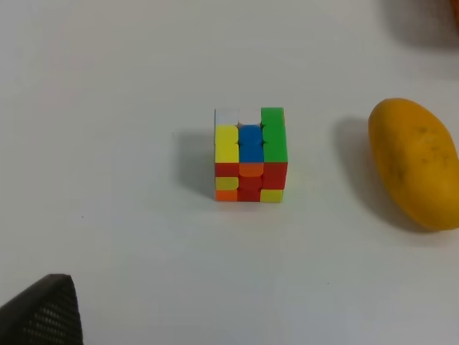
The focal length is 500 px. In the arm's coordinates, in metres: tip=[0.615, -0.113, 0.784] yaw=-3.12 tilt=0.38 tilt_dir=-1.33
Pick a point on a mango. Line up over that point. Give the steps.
Mango: at (421, 172)
Where the gripper would land: (274, 233)
Offset right in the picture ~ 0.075 m
Offset up in the picture ~ 0.033 m
Picture right, in the arm's axes = (cos(yaw), sin(yaw)) = (cos(-3.12), sin(-3.12)) = (-1.000, -0.022)
Picture up, in the arm's axes = (-sin(yaw), cos(yaw)) = (0.022, -1.000)
Move = offset right * picture right + offset up * picture up = 0.075 * (-1.000, -0.022) + 0.033 * (0.022, -1.000) = (-0.074, -0.035) m
Goal = tip + move = (0.615, -0.113) + (-0.074, -0.035) = (0.541, -0.148) m
Length of the move = sqrt((-0.074)**2 + (-0.035)**2) = 0.082 m
Lined up before the move (within 0.02 m)? 0.082 >= 0.02, so no
